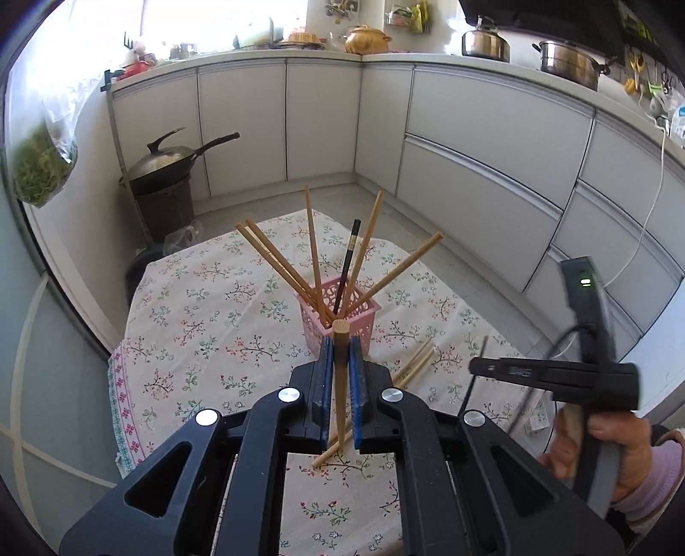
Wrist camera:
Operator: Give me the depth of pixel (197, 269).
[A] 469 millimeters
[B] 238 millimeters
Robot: A
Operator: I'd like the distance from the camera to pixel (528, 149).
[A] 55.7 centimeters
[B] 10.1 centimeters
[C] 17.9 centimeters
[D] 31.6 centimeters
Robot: A
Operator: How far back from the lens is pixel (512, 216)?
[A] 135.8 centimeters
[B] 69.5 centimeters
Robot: B
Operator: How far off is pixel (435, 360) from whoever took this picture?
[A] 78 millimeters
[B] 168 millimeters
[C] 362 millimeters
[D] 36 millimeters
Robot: C
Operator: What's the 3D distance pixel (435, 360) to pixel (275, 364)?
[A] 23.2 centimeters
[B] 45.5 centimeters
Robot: A
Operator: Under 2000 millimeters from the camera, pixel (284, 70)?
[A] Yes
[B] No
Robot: A
